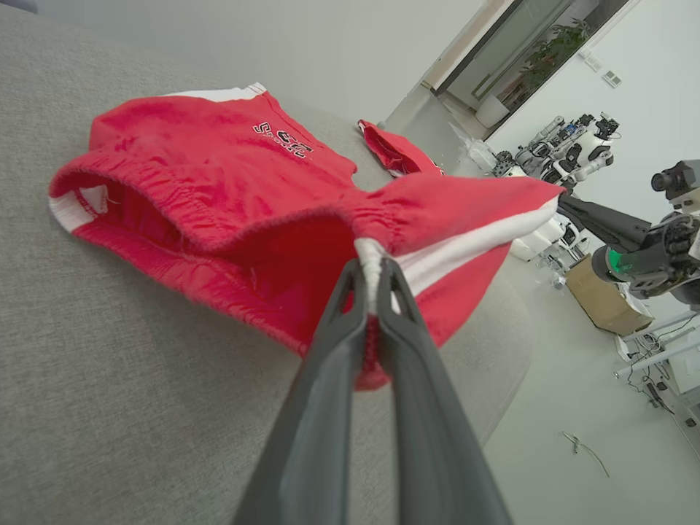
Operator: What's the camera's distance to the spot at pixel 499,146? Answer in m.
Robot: 3.894 m
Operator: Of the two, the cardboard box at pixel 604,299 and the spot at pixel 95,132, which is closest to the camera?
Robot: the spot at pixel 95,132
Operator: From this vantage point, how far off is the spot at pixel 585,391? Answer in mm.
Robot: 1723 mm
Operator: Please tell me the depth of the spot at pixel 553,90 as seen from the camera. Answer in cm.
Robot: 343.7 cm
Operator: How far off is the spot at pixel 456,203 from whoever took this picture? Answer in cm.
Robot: 12.4 cm
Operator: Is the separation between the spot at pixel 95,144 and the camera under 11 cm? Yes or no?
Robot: no
